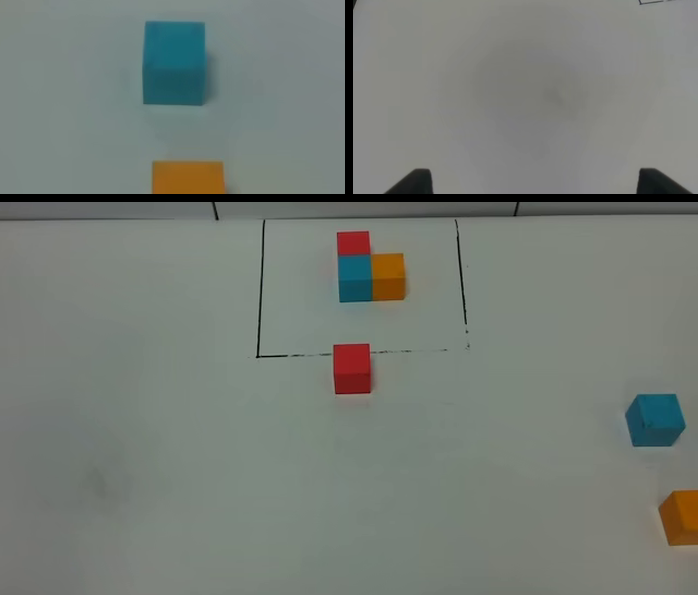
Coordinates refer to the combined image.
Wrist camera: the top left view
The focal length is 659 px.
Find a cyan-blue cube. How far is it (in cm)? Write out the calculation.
Position in the image: (175, 63)
Edges: (174, 103), (176, 21)
Span in pixels = √((176 − 174)² + (103 − 21)²) = 82 px
Real span ≈ 5.4 cm
Depth = focal length × real span / span in pixels = 659 × 5.4 / 82 = 43.4 cm
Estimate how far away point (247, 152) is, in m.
0.419
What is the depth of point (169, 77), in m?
0.415
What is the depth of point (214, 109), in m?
0.440
